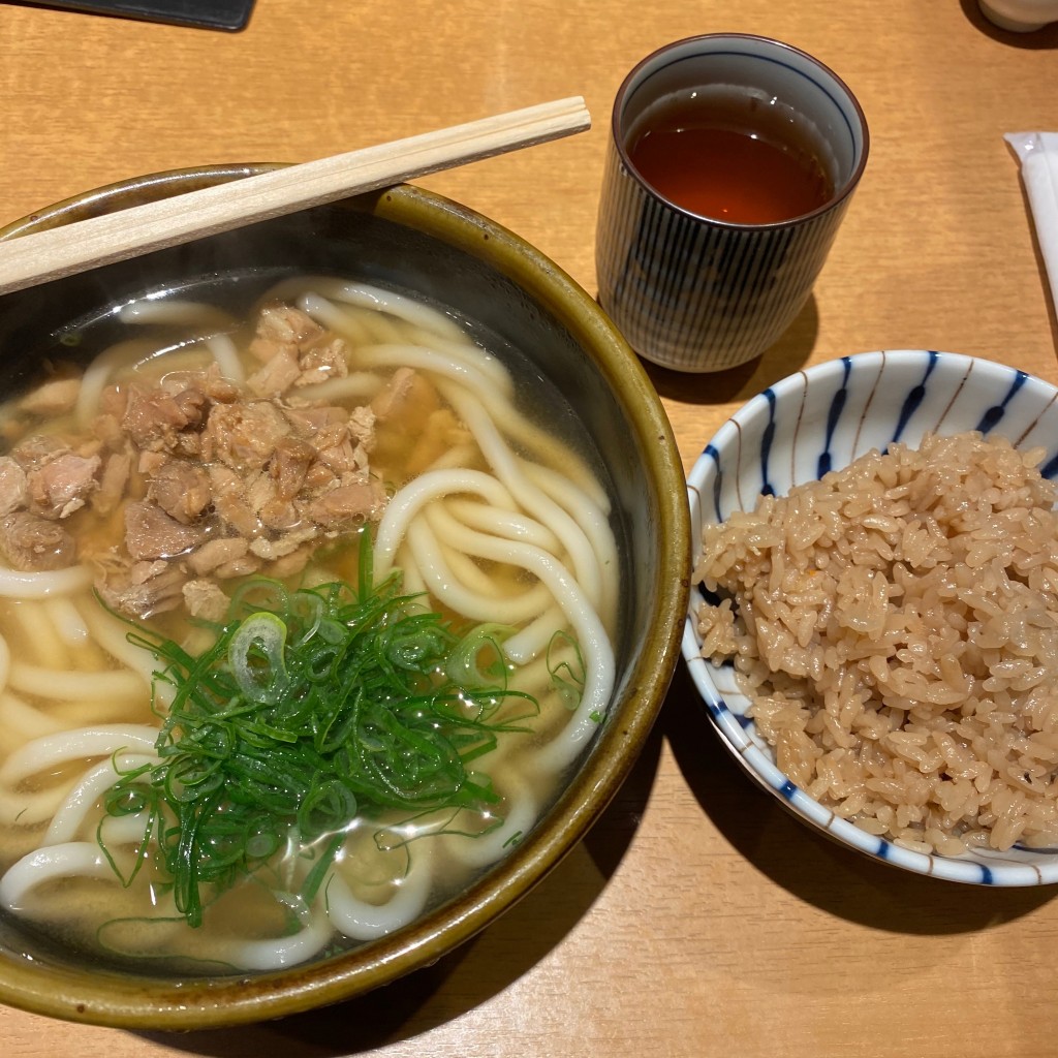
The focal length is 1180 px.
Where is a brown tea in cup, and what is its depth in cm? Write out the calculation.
Pixel: (730, 156)
Edges: (630, 130), (832, 183)
Apparent span = sqrt((832 - 630)^2 + (183 - 130)^2) = 209 px
True span: about 5.8 cm
Distance from the camera = focal length * true span / apparent span = 1180 * 5.8 / 209 = 32.7 cm
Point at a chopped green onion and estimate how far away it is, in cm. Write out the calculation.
Pixel: (314, 730)
Edges: (98, 838), (508, 631)
Apparent span = sqrt((508 - 98)^2 + (838 - 631)^2) = 459 px
True span: about 10.5 cm
Distance from the camera = focal length * true span / apparent span = 1180 * 10.5 / 459 = 27.0 cm
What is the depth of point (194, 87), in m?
0.388
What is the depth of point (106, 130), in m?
0.378
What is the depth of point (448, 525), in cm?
30.6
